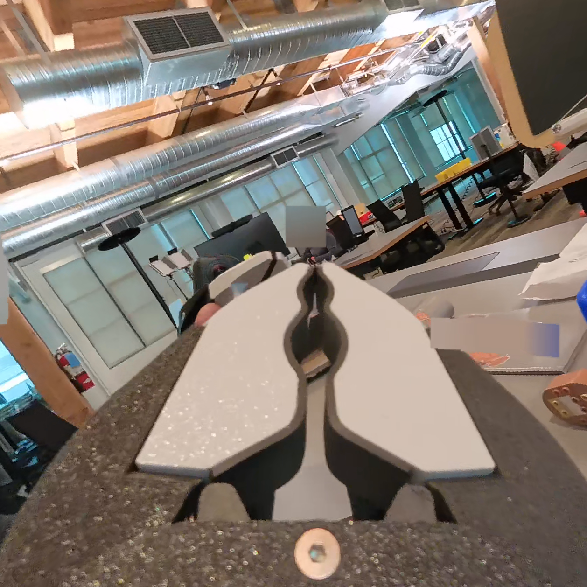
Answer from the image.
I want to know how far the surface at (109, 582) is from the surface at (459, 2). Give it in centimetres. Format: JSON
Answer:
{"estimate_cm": 656}
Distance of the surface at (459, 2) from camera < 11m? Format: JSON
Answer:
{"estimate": true}
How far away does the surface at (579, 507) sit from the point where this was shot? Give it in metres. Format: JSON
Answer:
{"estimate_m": 0.06}
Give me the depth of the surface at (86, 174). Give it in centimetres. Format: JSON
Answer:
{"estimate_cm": 464}
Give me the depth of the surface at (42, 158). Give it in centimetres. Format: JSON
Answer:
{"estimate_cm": 475}
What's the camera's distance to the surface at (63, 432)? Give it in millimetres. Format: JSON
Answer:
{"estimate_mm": 2269}
